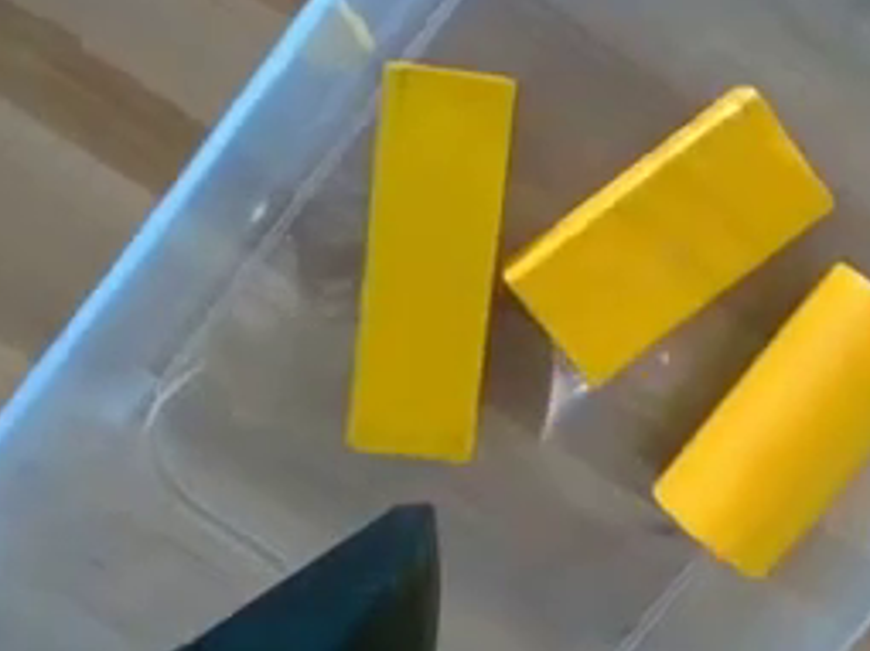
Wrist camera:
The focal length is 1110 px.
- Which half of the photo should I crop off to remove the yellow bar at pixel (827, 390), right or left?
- Right
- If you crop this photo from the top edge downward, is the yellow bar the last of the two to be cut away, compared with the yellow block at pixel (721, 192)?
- Yes
